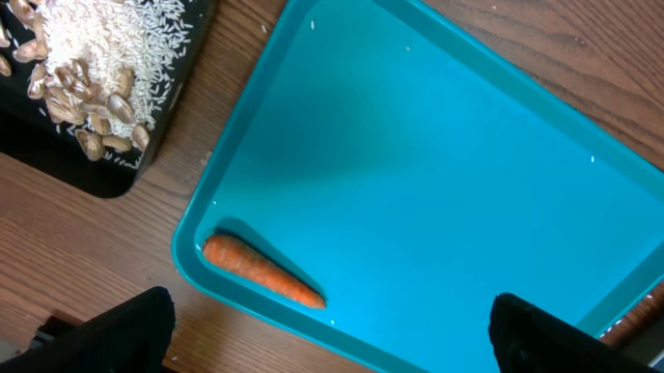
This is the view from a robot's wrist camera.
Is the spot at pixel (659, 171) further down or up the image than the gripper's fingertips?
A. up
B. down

A

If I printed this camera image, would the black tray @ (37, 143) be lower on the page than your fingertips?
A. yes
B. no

B

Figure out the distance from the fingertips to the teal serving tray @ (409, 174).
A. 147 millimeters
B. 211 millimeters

B

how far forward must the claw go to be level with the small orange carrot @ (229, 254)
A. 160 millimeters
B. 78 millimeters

A

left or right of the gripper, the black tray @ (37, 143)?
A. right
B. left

B

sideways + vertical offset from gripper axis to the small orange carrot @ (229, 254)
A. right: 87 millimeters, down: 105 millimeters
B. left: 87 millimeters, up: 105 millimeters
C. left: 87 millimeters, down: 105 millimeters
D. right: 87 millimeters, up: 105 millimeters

C

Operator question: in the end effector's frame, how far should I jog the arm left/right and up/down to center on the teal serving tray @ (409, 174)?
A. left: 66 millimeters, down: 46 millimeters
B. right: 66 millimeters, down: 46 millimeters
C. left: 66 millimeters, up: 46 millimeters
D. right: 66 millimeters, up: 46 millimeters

B

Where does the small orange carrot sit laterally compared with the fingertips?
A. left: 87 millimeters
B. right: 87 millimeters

A

